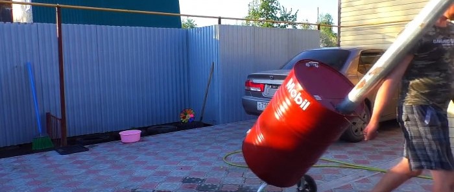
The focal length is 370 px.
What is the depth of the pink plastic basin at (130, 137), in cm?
606.2
